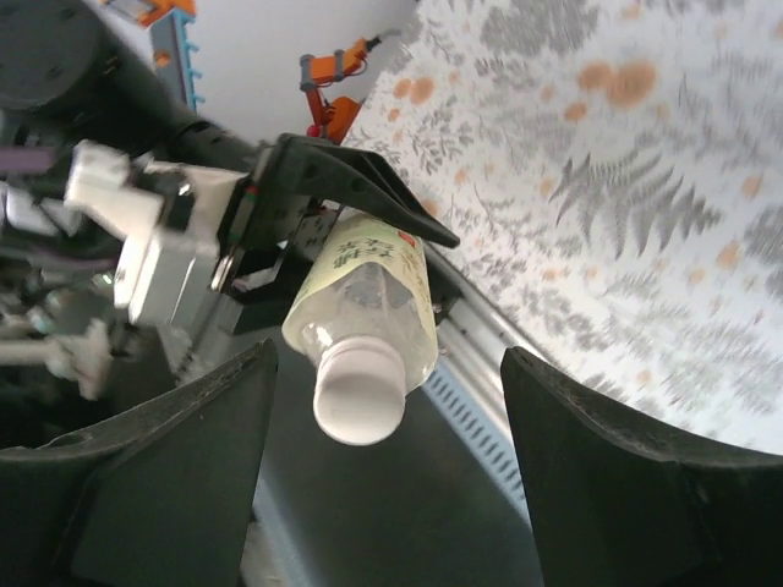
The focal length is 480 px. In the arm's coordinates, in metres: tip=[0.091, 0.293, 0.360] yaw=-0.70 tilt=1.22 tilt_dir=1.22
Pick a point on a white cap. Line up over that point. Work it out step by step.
White cap: pixel (359, 394)
Spot straight below the gripper: (682, 381)
Error right in the image ≈ -0.012 m
Error up in the image ≈ -0.012 m
Image right, in the arm's axes = (cos(yaw), sin(yaw)) = (cos(-0.70), sin(-0.70)) = (0.765, -0.644)
Image up, in the arm's axes = (-sin(yaw), cos(yaw)) = (0.644, 0.765)
Move = error right · image right + error up · image up = -0.012 · (0.765, -0.644) + (-0.012) · (0.644, 0.765) = (-0.017, -0.001) m
Target = tip + move = (0.091, 0.293) + (-0.017, -0.001) = (0.074, 0.292) m
Length of the move = √((-0.017)² + (-0.001)²) = 0.017 m
Already lined up (within 0.02 m)? 0.017 < 0.02, so yes
